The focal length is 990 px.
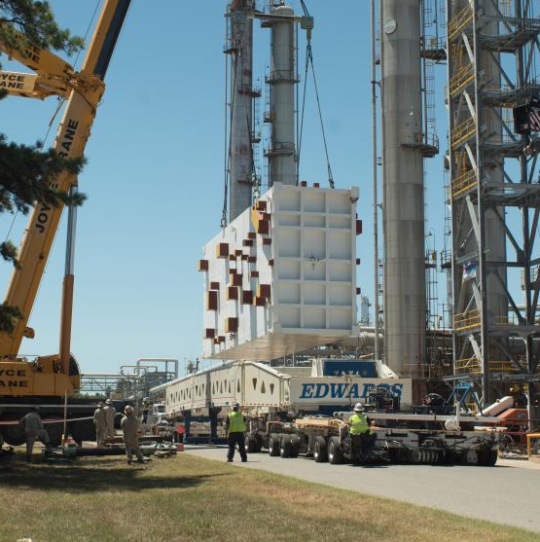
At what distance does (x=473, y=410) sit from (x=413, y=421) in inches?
690

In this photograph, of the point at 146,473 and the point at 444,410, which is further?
the point at 444,410

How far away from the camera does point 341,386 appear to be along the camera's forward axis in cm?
3230

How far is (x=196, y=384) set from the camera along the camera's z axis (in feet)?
150

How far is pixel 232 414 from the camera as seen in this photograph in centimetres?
2628

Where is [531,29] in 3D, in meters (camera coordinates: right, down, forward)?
(11.97, -11.03, 45.16)

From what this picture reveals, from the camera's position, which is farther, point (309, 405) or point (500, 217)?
point (500, 217)

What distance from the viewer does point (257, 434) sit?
105ft

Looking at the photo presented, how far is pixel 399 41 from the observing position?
170 feet

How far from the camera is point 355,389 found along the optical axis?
107 feet

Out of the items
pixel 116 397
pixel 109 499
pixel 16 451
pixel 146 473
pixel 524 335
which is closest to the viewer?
pixel 109 499

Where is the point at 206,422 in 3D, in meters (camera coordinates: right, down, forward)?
(-3.13, 7.50, 49.16)

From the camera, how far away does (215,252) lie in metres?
44.0

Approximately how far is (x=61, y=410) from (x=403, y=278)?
2461 centimetres

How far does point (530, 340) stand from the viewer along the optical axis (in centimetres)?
4470

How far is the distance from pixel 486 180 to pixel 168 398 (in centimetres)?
2031

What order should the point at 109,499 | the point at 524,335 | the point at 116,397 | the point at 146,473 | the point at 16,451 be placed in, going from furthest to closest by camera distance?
the point at 116,397 → the point at 524,335 → the point at 16,451 → the point at 146,473 → the point at 109,499

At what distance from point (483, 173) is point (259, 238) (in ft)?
44.0

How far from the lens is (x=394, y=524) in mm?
12054

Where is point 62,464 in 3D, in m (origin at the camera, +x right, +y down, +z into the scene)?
(-4.97, 4.64, 23.83)

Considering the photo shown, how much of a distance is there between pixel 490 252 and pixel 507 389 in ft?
23.2

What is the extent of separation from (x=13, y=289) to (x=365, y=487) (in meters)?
14.3
